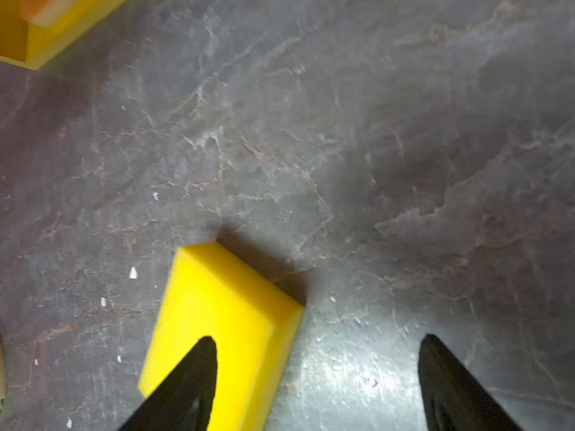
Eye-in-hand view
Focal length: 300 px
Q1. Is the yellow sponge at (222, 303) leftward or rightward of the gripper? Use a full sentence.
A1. With respect to the fingers, the yellow sponge at (222, 303) is located on the left.

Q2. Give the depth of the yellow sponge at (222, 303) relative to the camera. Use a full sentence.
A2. From the viewpoint of this photo, the yellow sponge at (222, 303) is 14.1 centimetres away.

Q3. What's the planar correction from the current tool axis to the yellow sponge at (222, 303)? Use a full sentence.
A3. The alignment correction needed for the yellow sponge at (222, 303) in the gripper's own frame is 4.1 centimetres left and 2.3 centimetres down.

